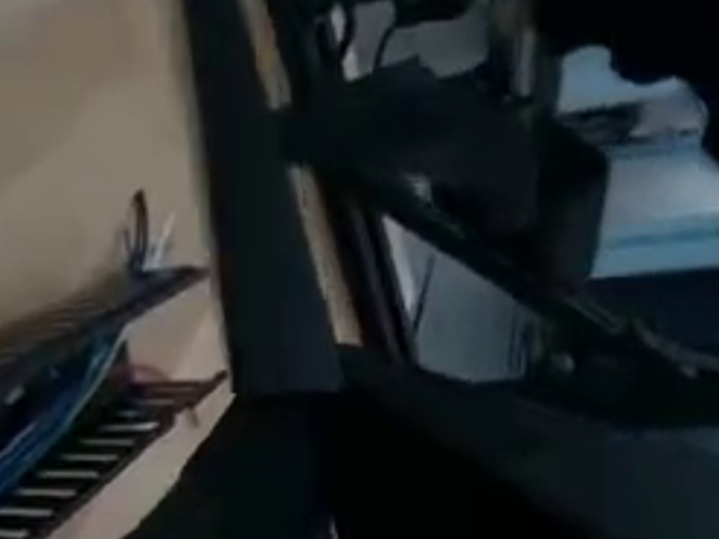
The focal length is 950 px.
The depth of the point at (x=315, y=517) is 70 mm.
In the real scene, the point at (x=717, y=394) and the point at (x=117, y=316) are separated by 492 mm, point to point.
distance from the point at (x=315, y=517) to the point at (x=82, y=144) is roughly 345 mm
The actual distance between the point at (x=551, y=214) and the point at (x=202, y=304) is close to 257 mm.
The distance between the lens and the point at (x=551, y=214) is 269 mm.
